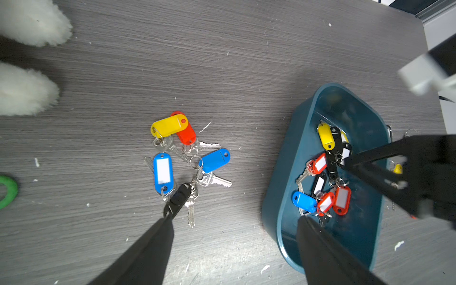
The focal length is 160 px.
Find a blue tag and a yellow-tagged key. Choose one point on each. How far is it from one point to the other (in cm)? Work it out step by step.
Blue tag: at (216, 159), depth: about 23.1 cm
Yellow-tagged key: at (174, 124), depth: about 21.4 cm
Gap in the image plane: about 7.2 cm
Depth gap = 23.1 - 21.4 = 1.7 cm
Distance = sqrt(gap in the image plane^2 + depth gap^2) = sqrt(7.2^2 + 1.7^2) = 7.4 cm
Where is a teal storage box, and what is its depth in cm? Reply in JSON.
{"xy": [334, 106], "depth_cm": 27.2}
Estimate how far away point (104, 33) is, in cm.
21.2
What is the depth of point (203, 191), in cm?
22.3
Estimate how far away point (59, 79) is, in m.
0.19
